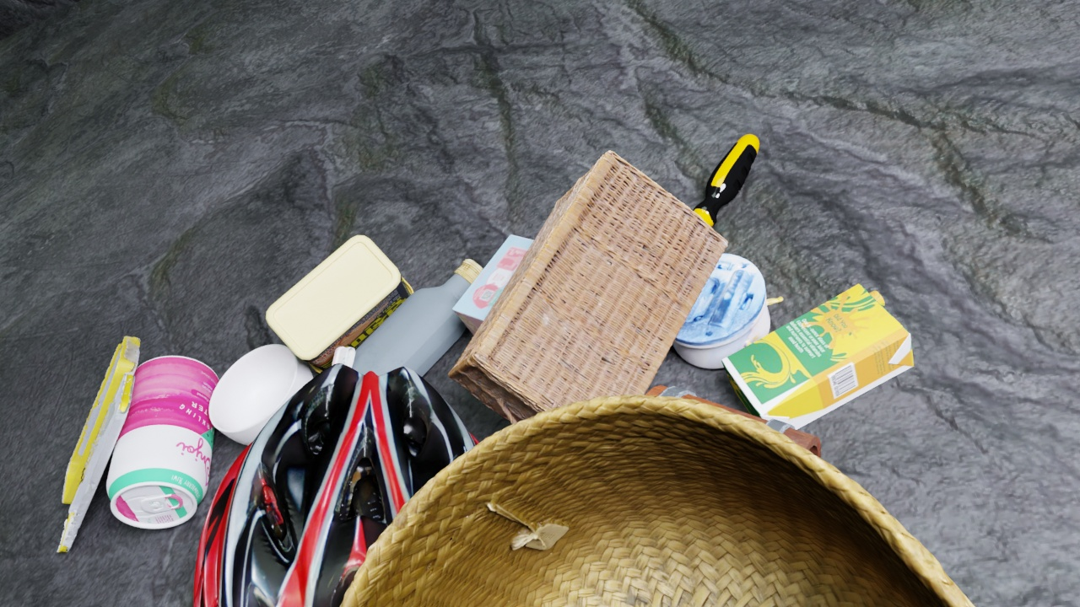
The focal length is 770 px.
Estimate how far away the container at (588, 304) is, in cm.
57.4
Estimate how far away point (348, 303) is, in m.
0.734
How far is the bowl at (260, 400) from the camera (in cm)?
78.2
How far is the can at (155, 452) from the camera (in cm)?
78.1
